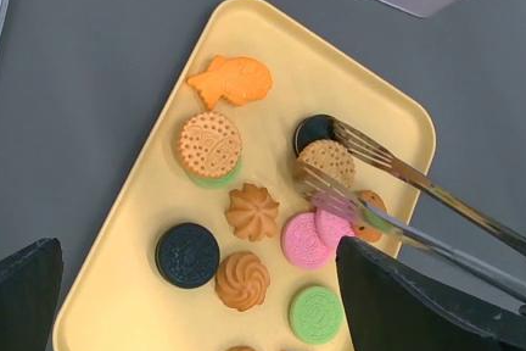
[request] Teleop check — nudging the hand 8.4 cm forward, would it still be short of the pale yellow rounded-rectangle plastic tray located at (x=128, y=345)?
[reply] no
[request] Left or right of the claw is the pale yellow rounded-rectangle plastic tray located at (x=128, y=345)? Answer in a sentence.
[reply] The answer is left.
